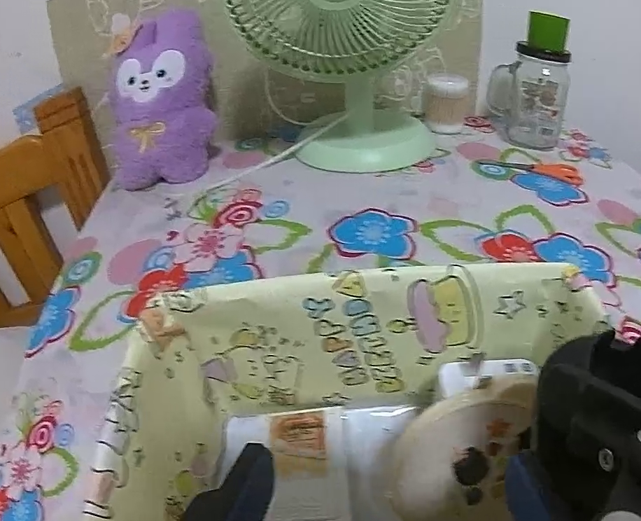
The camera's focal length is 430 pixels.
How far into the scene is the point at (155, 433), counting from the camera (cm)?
around 14.9 centimeters
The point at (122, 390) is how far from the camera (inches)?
around 5.6 inches
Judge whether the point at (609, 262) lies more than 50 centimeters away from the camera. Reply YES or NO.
NO
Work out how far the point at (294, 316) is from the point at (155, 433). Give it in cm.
around 7.6 centimeters
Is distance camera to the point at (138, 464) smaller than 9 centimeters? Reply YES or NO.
NO
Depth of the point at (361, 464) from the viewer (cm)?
around 19.7 centimeters
